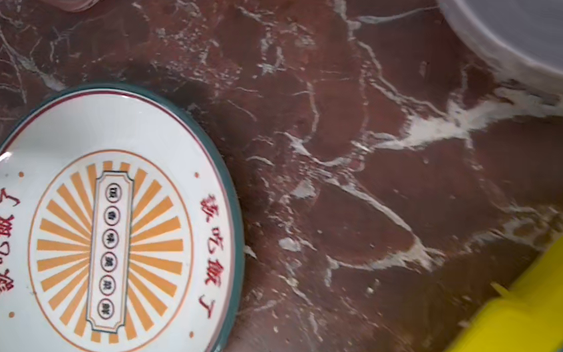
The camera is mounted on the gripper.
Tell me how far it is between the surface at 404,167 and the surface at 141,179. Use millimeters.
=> 166 mm
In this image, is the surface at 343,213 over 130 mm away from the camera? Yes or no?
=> Yes
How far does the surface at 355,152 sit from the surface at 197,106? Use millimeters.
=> 106 mm
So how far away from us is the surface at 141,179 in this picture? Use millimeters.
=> 292 mm
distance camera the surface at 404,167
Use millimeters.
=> 259 mm
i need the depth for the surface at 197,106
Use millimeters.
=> 293 mm
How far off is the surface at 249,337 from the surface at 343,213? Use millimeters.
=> 91 mm
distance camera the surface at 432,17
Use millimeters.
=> 261 mm
